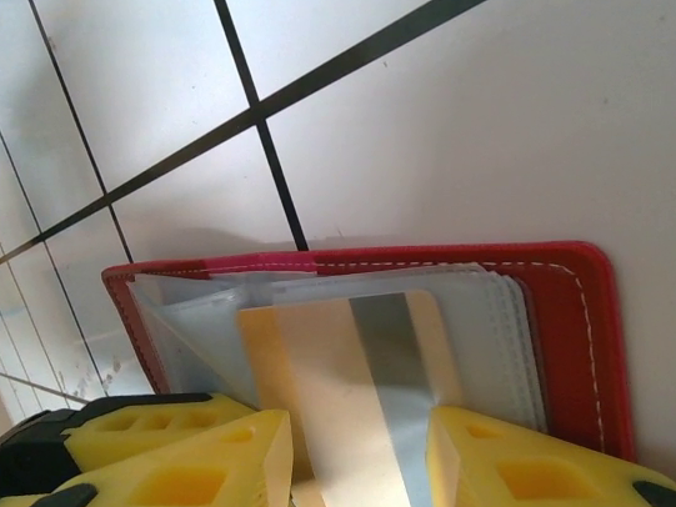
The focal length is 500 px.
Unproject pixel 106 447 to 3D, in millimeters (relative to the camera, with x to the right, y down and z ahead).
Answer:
(-59, 50, 127)

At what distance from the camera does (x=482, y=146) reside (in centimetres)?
7.6

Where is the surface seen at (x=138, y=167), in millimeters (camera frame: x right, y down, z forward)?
(-63, -27, 158)

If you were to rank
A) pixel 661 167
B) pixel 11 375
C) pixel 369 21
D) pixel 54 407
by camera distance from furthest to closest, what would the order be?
pixel 11 375
pixel 54 407
pixel 369 21
pixel 661 167

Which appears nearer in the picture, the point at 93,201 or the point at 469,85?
the point at 469,85

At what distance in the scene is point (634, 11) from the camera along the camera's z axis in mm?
57

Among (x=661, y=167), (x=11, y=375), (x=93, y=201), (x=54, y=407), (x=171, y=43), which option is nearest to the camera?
(x=661, y=167)

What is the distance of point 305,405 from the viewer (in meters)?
0.114

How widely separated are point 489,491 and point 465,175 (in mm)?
46

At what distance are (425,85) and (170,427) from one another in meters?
0.109

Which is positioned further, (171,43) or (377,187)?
(171,43)

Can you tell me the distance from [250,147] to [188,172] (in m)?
0.031

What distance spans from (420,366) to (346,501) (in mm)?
48

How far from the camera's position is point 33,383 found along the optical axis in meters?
0.408

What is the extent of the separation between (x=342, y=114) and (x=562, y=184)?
42mm

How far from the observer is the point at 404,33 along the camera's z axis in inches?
3.11

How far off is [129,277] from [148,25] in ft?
0.298

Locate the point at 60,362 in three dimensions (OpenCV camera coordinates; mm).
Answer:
(-176, 69, 316)

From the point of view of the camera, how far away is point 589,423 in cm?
7.6

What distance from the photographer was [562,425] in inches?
3.14

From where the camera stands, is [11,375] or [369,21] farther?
[11,375]

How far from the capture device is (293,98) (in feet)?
0.331

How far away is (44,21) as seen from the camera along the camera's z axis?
0.561ft
